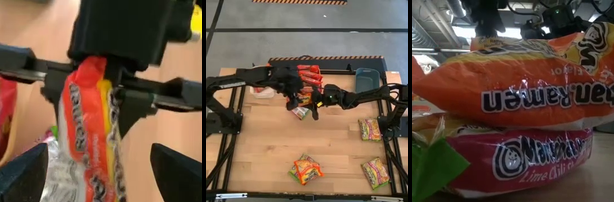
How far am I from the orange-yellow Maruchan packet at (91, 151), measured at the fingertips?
0.8cm.
